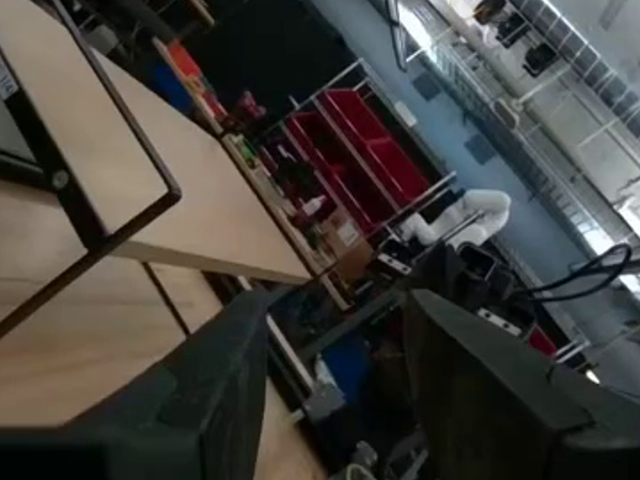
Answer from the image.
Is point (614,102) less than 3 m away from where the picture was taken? no
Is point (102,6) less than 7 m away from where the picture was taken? yes
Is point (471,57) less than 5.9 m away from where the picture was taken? yes
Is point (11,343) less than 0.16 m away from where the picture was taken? no
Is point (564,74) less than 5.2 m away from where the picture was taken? yes
